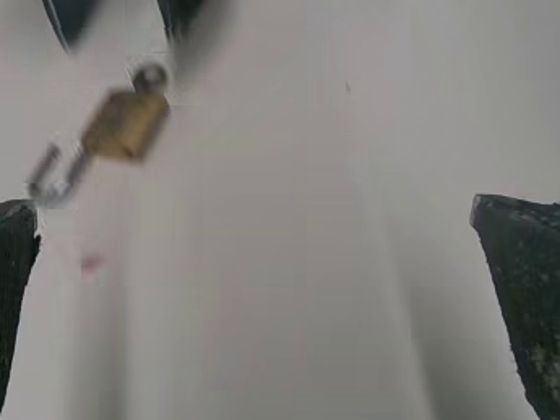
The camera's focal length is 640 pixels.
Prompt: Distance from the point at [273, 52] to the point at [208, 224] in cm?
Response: 6.8 centimetres

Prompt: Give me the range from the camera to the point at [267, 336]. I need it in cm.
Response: 16.4 centimetres

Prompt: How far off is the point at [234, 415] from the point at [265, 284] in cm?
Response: 3.4 centimetres

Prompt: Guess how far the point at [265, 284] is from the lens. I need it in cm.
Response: 17.2 centimetres

